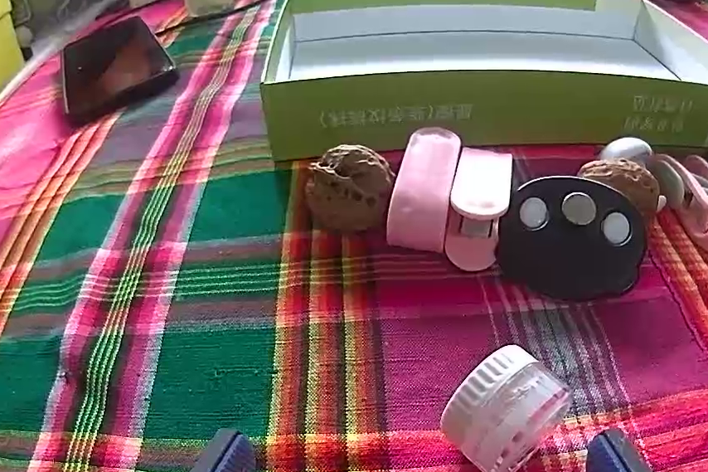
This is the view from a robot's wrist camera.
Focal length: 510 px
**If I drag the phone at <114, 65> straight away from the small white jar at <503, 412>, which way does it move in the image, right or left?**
Left

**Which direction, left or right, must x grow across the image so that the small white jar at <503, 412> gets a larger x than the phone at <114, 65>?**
Right

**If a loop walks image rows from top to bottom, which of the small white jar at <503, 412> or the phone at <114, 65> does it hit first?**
The phone

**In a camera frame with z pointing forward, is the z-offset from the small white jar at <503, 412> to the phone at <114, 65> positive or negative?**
Positive

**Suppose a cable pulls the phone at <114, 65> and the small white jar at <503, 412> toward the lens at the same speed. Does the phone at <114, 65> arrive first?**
No

